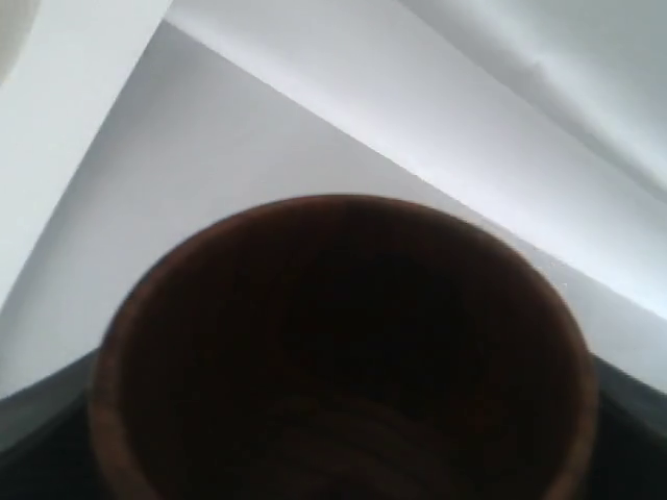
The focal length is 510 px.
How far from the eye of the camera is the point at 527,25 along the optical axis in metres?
0.296

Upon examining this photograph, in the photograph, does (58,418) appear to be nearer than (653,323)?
Yes

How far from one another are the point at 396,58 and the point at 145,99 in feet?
0.555

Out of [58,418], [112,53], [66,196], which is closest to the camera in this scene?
[58,418]

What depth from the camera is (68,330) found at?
1.206 ft

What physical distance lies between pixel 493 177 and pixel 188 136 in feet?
0.662

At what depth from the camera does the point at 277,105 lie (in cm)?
33.7

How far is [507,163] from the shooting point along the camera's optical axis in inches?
12.09

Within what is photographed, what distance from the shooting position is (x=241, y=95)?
33.7cm

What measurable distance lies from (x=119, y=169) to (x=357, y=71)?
179mm

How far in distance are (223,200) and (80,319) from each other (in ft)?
0.438

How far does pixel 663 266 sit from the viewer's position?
31.8 cm

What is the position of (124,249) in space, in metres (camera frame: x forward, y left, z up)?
(0.361, 0.146, -0.014)

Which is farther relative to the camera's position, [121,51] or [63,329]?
[63,329]

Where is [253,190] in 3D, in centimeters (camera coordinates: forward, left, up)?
(35.0, 5.4, 2.7)

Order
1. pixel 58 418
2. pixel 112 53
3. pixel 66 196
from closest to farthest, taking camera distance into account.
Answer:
pixel 58 418 → pixel 112 53 → pixel 66 196

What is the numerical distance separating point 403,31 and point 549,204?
0.443ft

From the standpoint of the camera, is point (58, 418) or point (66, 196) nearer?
point (58, 418)

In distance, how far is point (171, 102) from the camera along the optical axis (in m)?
0.346

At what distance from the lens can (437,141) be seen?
0.308 metres

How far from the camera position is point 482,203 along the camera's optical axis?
0.324m

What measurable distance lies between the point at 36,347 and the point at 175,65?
0.222 metres

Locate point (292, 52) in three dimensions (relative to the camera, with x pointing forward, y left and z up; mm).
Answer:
(303, 24, 104)
